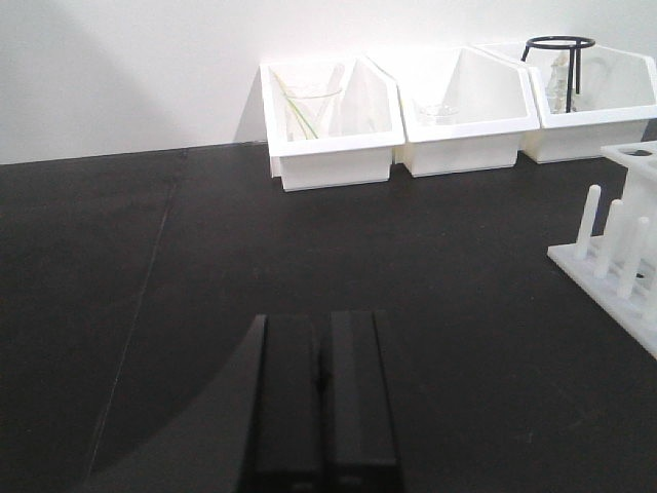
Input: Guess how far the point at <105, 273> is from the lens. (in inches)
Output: Somewhere near 18.9 inches.
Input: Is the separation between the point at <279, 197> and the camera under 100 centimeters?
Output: Yes.
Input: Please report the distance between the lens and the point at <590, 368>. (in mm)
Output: Depth: 337 millimeters.
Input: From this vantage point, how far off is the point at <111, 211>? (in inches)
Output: It's roughly 23.7 inches from the lens.
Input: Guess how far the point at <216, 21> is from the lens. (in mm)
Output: Estimated at 714 millimeters.
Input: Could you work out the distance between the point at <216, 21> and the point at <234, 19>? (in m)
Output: Roughly 0.026 meters.
